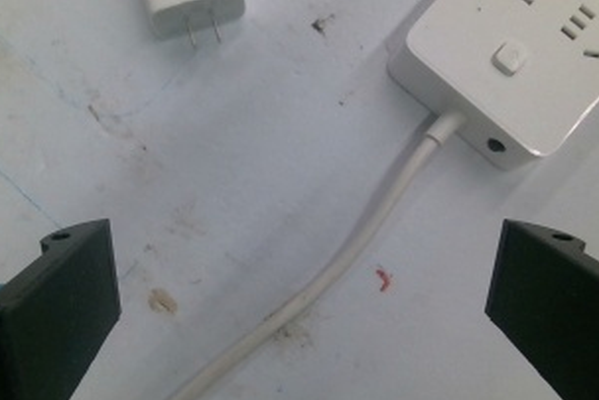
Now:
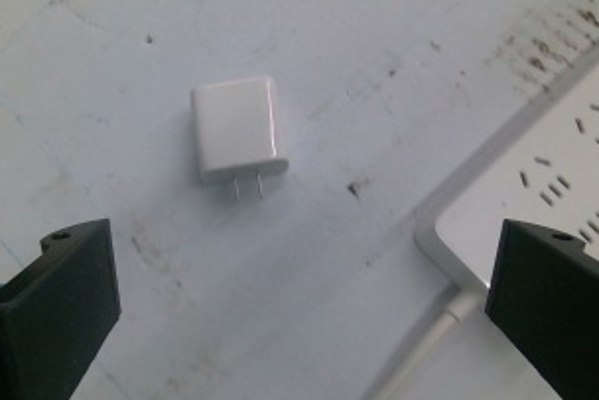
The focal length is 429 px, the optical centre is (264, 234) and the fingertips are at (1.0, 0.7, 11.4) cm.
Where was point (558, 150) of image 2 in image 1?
out of view
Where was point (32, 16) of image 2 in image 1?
out of view
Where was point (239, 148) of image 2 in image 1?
out of view
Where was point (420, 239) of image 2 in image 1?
[394, 69]
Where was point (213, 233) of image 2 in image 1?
[175, 90]
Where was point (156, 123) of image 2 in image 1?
out of view
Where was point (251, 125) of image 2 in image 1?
out of view
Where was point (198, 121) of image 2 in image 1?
out of view
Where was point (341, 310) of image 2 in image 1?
[318, 154]
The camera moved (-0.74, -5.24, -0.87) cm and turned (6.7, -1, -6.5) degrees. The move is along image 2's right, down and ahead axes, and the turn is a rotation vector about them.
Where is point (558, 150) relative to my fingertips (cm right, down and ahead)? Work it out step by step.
In image 1: out of view, so can't triangulate
Estimated depth ≈ 21.4 cm
Right of the camera = (x - centre x) * depth / focal length = (558 - 264) * 21.4 / 429 = 14.7 cm
Down from the camera = (y - centre y) * depth / focal length = (150 - 234) * 21.4 / 429 = -4.2 cm
From the fingertips = (right, down, depth) - fingertips = (14.7, -4.2, 21.4) - (1.0, 0.7, 11.4) = (13.7, -4.9, 10.0) cm
Would the fingertips close on that exact spot? no
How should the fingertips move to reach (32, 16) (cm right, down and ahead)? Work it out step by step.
In image 1: out of view, so can't triangulate
Estimated depth ≈ 26.9 cm
Right of the camera ≈ -14.7 cm
Down from the camera ≈ -13.8 cm
From the fingertips = (right, down, depth) - fingertips = (-14.7, -13.8, 26.9) - (1.0, 0.7, 11.4) = (-15.7, -14.5, 15.5) cm
Would the fingertips close on that exact spot? no
